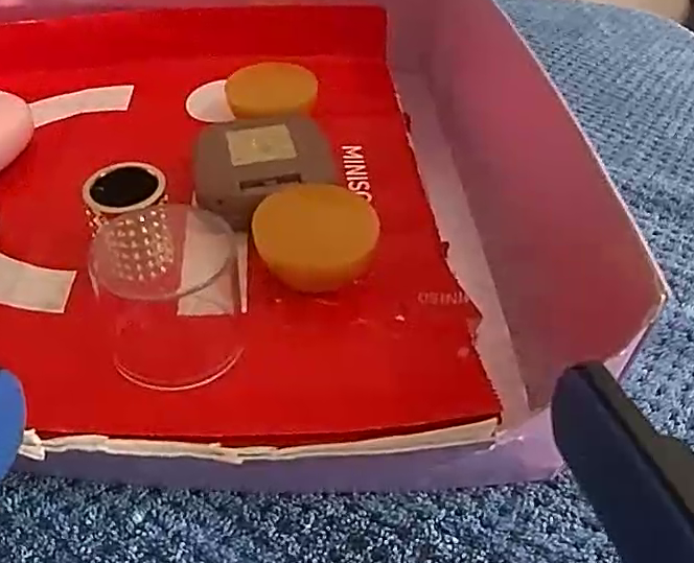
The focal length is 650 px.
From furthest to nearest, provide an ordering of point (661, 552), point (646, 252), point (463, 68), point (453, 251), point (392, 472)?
point (463, 68), point (453, 251), point (392, 472), point (646, 252), point (661, 552)

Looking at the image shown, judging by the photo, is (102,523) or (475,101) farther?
(475,101)

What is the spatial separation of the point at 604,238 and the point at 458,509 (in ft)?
0.237

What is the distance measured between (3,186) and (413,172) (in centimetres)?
15.8

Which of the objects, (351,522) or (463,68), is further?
(463,68)

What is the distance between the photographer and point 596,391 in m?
0.095

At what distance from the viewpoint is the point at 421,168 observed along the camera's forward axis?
0.246 meters

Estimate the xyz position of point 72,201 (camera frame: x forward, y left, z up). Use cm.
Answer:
(21.8, 10.0, 2.8)

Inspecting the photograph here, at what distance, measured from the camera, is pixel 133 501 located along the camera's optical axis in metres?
0.143

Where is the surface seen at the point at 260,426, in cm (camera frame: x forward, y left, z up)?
(16.0, 2.1, -3.7)

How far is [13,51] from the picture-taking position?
0.265 metres

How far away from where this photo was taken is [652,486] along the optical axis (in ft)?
0.255

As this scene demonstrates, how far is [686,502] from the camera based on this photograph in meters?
0.072

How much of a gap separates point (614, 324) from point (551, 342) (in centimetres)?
3.5

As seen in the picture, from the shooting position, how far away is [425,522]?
0.146 metres

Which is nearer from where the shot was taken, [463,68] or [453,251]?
[453,251]

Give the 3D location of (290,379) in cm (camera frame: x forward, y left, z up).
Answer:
(17.1, 1.5, -2.7)

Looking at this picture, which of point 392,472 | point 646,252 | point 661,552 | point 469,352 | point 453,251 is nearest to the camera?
point 661,552

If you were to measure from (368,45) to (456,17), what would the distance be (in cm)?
5.9

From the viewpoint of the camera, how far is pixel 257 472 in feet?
0.426

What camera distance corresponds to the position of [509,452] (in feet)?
0.445

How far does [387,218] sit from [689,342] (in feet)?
0.368
